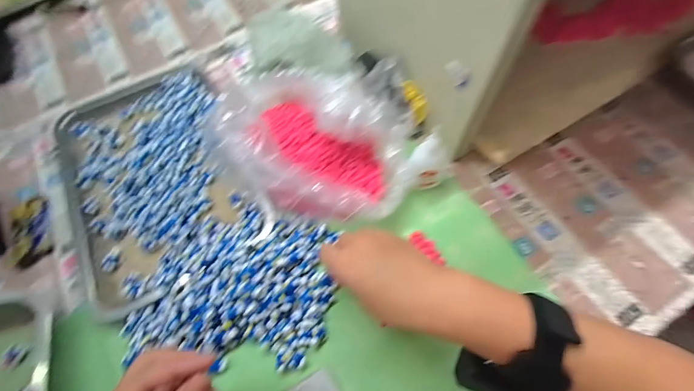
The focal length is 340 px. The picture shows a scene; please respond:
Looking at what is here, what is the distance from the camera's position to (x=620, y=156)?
415 mm

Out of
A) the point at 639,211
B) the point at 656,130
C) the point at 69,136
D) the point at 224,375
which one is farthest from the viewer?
the point at 69,136

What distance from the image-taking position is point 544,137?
0.421 metres

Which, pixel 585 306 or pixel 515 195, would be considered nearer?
pixel 585 306

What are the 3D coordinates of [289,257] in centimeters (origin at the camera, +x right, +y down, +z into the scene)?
(-6.0, 6.4, 35.0)

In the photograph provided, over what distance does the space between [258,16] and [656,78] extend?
586 mm

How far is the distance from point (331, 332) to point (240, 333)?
91 millimetres

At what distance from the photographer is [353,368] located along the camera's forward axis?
0.329 meters

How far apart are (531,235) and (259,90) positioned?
1.299 ft

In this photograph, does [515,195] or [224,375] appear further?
[515,195]

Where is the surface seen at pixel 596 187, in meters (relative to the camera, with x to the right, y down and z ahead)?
(0.296, -0.010, 0.399)

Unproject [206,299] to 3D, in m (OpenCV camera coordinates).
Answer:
(-0.142, 0.104, 0.339)

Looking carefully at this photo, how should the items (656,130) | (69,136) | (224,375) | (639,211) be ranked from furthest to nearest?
1. (69,136)
2. (656,130)
3. (639,211)
4. (224,375)

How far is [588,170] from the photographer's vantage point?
408 mm

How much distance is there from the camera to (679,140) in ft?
1.383

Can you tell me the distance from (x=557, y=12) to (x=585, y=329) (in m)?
0.492

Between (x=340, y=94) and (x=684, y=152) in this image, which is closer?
(x=340, y=94)

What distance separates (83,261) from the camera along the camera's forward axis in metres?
0.402

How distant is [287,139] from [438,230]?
0.214m

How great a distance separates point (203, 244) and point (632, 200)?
0.490 metres

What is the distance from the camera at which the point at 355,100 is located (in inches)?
14.57

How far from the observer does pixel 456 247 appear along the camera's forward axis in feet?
1.226

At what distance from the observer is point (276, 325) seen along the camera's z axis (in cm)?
33.7
